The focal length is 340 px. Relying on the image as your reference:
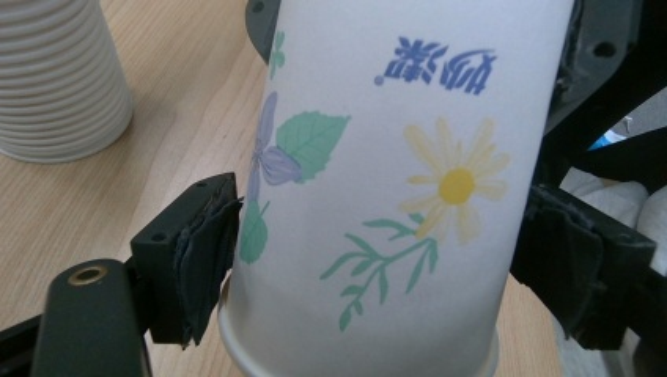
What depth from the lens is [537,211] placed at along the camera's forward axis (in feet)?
0.27

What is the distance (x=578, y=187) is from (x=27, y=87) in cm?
35.7

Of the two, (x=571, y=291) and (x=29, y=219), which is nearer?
(x=571, y=291)

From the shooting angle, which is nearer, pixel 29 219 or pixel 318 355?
pixel 318 355

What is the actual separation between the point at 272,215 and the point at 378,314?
26mm

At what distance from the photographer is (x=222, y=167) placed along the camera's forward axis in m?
0.20

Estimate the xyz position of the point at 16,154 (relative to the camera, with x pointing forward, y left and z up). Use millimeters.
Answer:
(174, 163, 17)

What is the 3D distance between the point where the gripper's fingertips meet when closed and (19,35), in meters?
0.14

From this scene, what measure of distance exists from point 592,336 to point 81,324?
95 mm

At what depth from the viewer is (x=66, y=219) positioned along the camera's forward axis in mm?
167

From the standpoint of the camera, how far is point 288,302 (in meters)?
0.06

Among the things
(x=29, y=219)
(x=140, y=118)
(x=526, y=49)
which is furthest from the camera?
(x=140, y=118)

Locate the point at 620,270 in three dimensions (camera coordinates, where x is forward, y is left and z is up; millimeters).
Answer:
(66, -56, -16)

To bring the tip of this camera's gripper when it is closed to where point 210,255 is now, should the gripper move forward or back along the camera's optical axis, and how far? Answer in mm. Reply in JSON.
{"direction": "back", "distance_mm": 32}

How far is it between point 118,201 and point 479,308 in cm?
17.9

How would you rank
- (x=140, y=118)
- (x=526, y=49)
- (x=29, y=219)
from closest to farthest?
(x=526, y=49), (x=29, y=219), (x=140, y=118)

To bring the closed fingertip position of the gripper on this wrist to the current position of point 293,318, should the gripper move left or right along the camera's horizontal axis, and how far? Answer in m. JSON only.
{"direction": "left", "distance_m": 0.017}

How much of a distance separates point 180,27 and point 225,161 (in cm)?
12.5

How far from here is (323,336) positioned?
63 mm

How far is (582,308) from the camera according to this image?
7.0cm

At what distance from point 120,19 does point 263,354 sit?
10.67 inches

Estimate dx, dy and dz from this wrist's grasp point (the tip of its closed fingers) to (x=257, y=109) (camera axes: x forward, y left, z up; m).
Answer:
(0.120, 0.062, 0.056)

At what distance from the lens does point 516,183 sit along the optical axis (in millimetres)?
62

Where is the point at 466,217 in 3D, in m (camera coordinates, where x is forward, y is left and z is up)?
(0.060, -0.023, -0.005)

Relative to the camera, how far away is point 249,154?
21.2 centimetres

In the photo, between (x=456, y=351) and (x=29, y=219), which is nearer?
(x=456, y=351)

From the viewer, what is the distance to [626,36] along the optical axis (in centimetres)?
6.3
